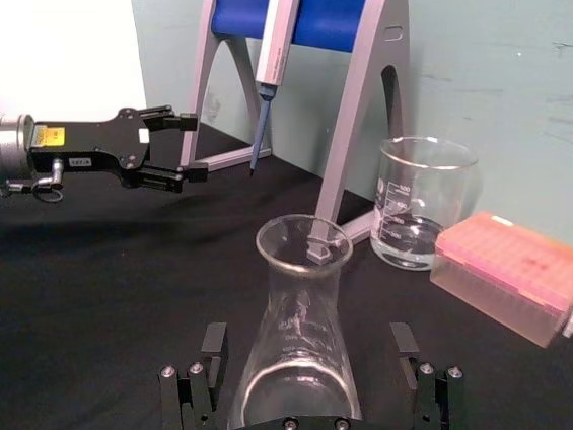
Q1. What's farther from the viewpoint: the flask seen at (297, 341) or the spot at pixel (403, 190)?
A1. Depth comparison of the flask seen at (297, 341) and the spot at pixel (403, 190): the farther is the spot at pixel (403, 190).

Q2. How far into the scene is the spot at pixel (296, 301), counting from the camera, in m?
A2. Seen from the camera, the spot at pixel (296, 301) lies at a depth of 0.190 metres.

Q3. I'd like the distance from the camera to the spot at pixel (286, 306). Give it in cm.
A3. The spot at pixel (286, 306) sits 19.3 centimetres from the camera.

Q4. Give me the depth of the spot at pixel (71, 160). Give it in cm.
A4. Relative to the camera, the spot at pixel (71, 160) sits at a depth of 34.8 centimetres.

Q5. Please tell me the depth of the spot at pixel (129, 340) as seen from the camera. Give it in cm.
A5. In camera coordinates, the spot at pixel (129, 340) has a depth of 31.9 centimetres.

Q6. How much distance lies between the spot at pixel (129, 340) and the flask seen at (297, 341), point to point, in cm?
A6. Straight-line distance, the spot at pixel (129, 340) to the flask seen at (297, 341): 17.9 centimetres.

